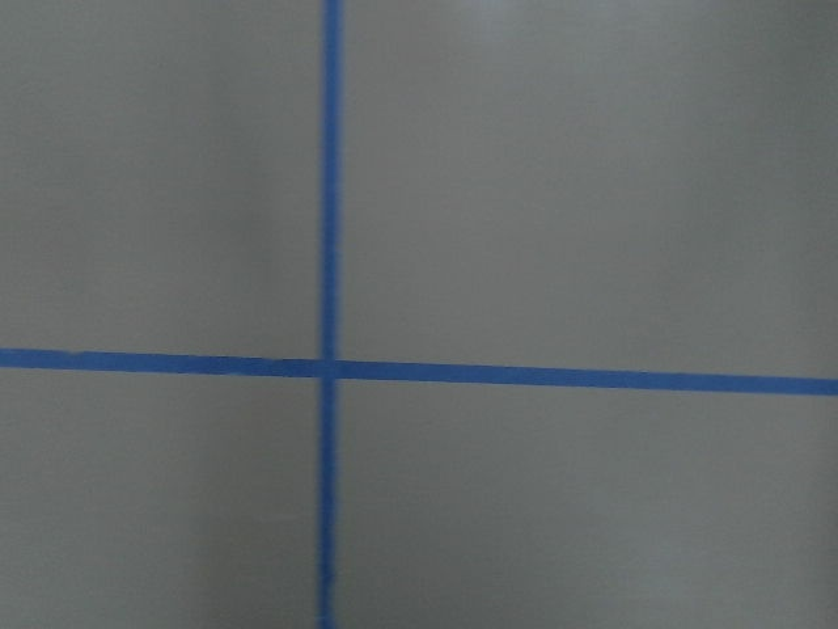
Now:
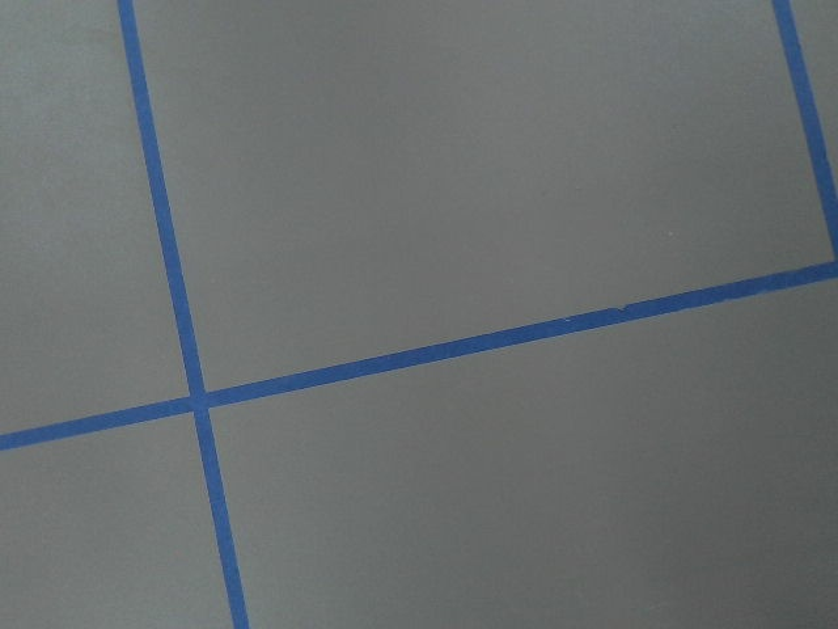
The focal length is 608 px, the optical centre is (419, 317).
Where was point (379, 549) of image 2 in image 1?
out of view
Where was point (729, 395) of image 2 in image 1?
[121, 472]
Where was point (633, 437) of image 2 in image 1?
[3, 492]
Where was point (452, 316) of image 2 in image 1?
out of view
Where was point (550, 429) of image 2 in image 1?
out of view
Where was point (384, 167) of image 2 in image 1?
out of view
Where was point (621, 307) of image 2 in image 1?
[27, 348]
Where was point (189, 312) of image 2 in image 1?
out of view
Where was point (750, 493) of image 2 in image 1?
[116, 581]
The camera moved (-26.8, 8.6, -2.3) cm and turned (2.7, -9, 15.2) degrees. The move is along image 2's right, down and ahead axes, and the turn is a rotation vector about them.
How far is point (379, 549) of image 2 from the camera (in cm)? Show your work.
Match in image 1: out of view, so can't triangulate
Depth by eye ≈ 38.0 cm
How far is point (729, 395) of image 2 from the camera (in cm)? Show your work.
Match in image 1: (121, 472)
Lens distortion: small
With the camera's turn undone = (121, 472) rotated by (-2.7, 9, -15.2) degrees = (279, 551)
Disparity in x = 279 − 729 = -450 px
Pixels from centre = 279 − 419 = -140 px
Depth = (focal length × move right − pixels from centre × move ahead) ÷ disparity = (608 × (-26.8) − (-140) × (-2.3)) ÷ (-450) = (-16294.4 − 322) ÷ (-450) = -16616.4 ÷ (-450) = 36.9 cm
